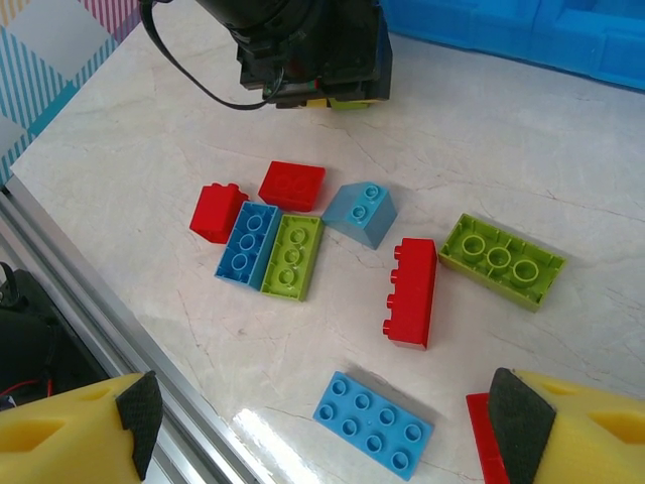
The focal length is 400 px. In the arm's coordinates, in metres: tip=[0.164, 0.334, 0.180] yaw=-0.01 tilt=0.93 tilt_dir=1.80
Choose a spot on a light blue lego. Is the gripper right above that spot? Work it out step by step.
Light blue lego: pixel (384, 431)
Where the gripper would land: (406, 412)
Offset right in the picture ≈ -0.013 m
Offset up in the picture ≈ -0.009 m
Picture right, in the arm's axes = (cos(yaw), sin(yaw)) = (cos(-0.01), sin(-0.01)) = (1.000, -0.010)
Picture up, in the arm's axes = (-sin(yaw), cos(yaw)) = (0.010, 1.000)
Move = offset right × picture right + offset up × picture up = -0.013 × (1.000, -0.010) + (-0.009) × (0.010, 1.000) = (-0.013, -0.009) m
New position = tip + move = (0.164, 0.334) + (-0.013, -0.009) = (0.151, 0.325) m
Distance to move = √((-0.013)² + (-0.009)²) = 0.016 m
Lined up (within 0.02 m)? 0.016 < 0.02, so yes
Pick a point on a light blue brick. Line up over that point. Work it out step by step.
Light blue brick: pixel (247, 252)
Where the gripper would land: (406, 412)
Offset right in the picture ≈ -0.106 m
Offset up in the picture ≈ 0.113 m
Picture right, in the arm's axes = (cos(yaw), sin(yaw)) = (cos(-0.01), sin(-0.01)) = (1.000, -0.010)
Picture up, in the arm's axes = (-sin(yaw), cos(yaw)) = (0.010, 1.000)
Move = offset right × picture right + offset up × picture up = -0.106 × (1.000, -0.010) + 0.113 × (0.010, 1.000) = (-0.105, 0.114) m
New position = tip + move = (0.164, 0.334) + (-0.105, 0.114) = (0.059, 0.448) m
Distance to move = √((-0.105)² + 0.114²) = 0.155 m
Lined up before the move (within 0.02 m)? 0.155 ≥ 0.02, so no
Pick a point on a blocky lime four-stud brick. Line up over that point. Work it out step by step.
Blocky lime four-stud brick: pixel (505, 262)
Where the gripper would land: (406, 412)
Offset right in the picture ≈ 0.067 m
Offset up in the picture ≈ 0.082 m
Picture right, in the arm's axes = (cos(yaw), sin(yaw)) = (cos(-0.01), sin(-0.01)) = (1.000, -0.010)
Picture up, in the arm's axes = (-sin(yaw), cos(yaw)) = (0.010, 1.000)
Move = offset right × picture right + offset up × picture up = 0.067 × (1.000, -0.010) + 0.082 × (0.010, 1.000) = (0.068, 0.081) m
New position = tip + move = (0.164, 0.334) + (0.068, 0.081) = (0.232, 0.415) m
Distance to move = √(0.068² + 0.081²) = 0.106 m
Lined up before the move (within 0.02 m)? 0.106 ≥ 0.02, so no
